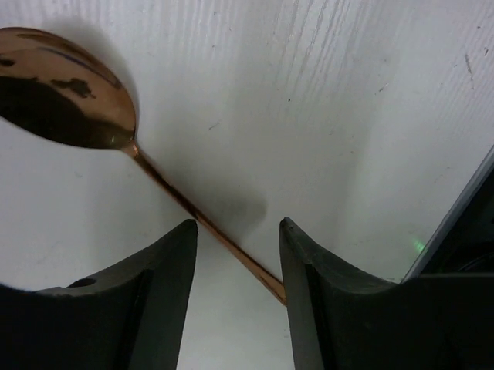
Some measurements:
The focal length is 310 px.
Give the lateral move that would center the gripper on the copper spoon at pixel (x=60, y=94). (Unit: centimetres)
Something like 5.8 cm to the left.

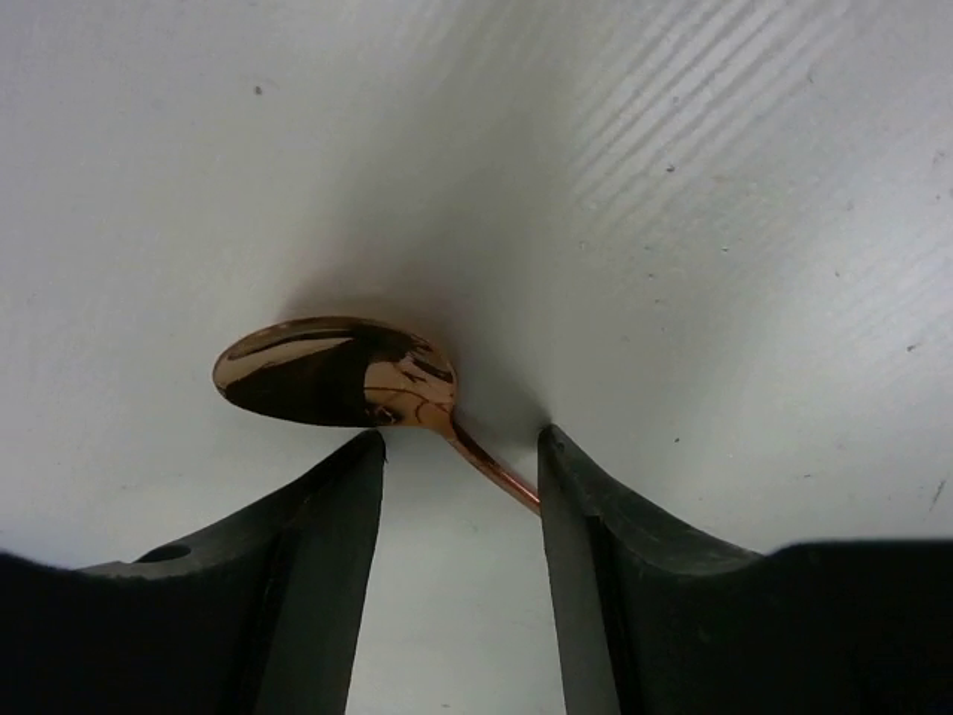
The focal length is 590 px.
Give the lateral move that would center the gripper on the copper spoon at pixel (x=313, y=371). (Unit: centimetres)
Something like 2.8 cm to the left.

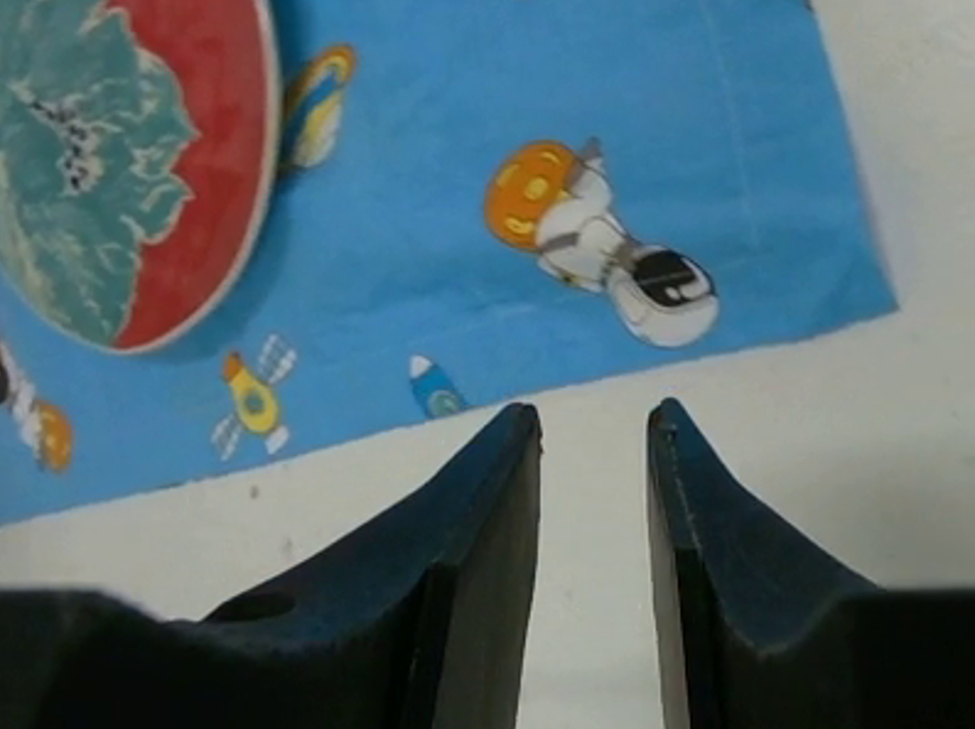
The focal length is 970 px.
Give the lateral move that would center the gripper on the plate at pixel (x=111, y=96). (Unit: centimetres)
Something like 20.5 cm to the left.

